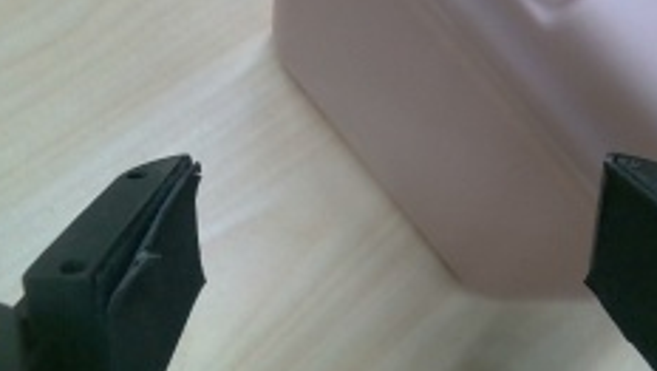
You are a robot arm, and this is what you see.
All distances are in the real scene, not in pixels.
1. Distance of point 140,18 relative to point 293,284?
12.2 cm.
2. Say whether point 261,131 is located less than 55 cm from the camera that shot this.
Yep.
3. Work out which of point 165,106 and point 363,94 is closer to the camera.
Point 363,94.
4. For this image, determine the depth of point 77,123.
23.2 cm.
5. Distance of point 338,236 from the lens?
23.7 cm.
